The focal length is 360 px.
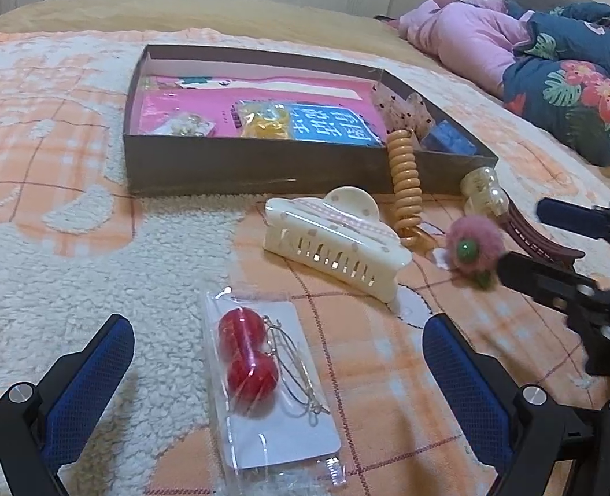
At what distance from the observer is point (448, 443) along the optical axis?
0.396 feet

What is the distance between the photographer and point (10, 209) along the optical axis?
152 millimetres

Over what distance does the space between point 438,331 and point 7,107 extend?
0.368m

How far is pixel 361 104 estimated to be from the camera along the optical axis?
1.295ft

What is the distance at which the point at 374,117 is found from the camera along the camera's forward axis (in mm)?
371

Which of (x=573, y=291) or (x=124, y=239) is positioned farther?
(x=124, y=239)

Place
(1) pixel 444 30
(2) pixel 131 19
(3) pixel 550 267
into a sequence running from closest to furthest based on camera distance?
1. (3) pixel 550 267
2. (2) pixel 131 19
3. (1) pixel 444 30

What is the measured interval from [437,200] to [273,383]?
0.219 metres

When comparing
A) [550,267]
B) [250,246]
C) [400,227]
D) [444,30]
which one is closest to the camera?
[550,267]

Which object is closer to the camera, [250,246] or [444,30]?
[250,246]

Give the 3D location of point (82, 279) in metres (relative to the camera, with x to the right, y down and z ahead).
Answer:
(-0.099, 0.016, 0.137)

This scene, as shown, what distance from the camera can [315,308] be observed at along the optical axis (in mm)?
159

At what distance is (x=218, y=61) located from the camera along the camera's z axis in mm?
349

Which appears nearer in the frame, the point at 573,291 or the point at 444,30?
the point at 573,291

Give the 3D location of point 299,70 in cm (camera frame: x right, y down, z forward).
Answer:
(-0.4, -21.0, 38.7)

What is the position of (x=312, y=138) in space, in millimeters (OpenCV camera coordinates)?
(7, -91, 288)

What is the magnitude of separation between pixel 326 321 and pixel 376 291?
1.18 inches

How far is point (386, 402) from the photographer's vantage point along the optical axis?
5.17 inches

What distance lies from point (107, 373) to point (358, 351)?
9.9cm

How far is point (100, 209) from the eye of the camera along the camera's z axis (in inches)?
6.90

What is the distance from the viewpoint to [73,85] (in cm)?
27.8

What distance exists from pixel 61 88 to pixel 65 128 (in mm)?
101

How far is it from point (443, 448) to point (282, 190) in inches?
6.83
